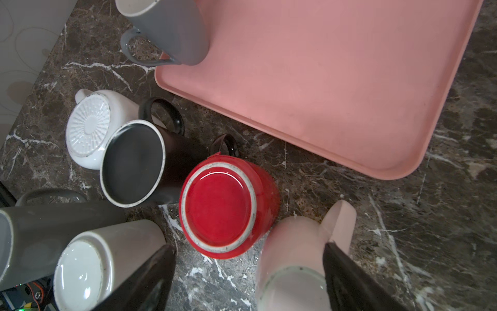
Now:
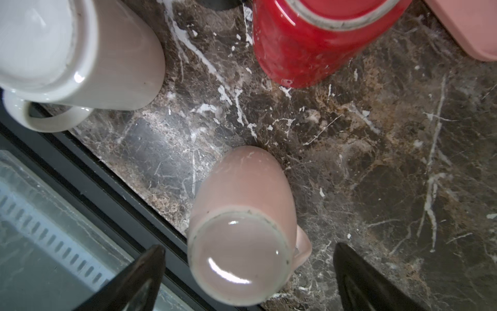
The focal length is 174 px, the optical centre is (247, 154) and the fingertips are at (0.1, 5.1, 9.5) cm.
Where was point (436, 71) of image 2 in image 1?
[360, 193]
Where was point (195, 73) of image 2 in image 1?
[184, 246]
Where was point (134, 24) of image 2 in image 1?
[142, 231]
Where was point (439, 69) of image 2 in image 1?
[361, 191]
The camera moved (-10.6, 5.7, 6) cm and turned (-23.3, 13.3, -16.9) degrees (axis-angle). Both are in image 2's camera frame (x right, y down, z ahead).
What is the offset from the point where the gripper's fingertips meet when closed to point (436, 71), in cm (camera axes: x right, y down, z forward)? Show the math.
Match in image 1: (360, 193)
Lens distortion: small
Corrected for the turn = (360, 193) rotated by (23.3, -13.3, 16.9) degrees = (303, 143)
Shift in x = 303 - 436 = -133 px
Pixels from centre = 303 - 247 = 56 px
Depth = (focal length * move right - pixels from centre * move ahead) / shift = (174 * (-10.6) - 56 * 6) / (-133) = (-1844.4 - 336) / (-133) = -2180.4 / (-133) = 16.4 cm
Right of the camera: about 17.9 cm
Down from the camera: about -7.3 cm
Offset = (right, down, depth) - fingertips = (17.9, -7.3, 16.4) - (0.1, 5.1, 9.5) = (17.8, -12.4, 6.9) cm
Is that point where the fingertips would close? no
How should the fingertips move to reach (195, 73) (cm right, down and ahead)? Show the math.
Match in image 1: (184, 246)
Lens distortion: small, but non-square pixels can throw off triangulation
Depth: about 17.1 cm
Right of the camera: about -5.2 cm
Down from the camera: about -7.4 cm
Offset = (right, down, depth) - fingertips = (-5.2, -7.4, 17.1) - (0.1, 5.1, 9.5) = (-5.3, -12.5, 7.6) cm
Is that point where the fingertips would close? no
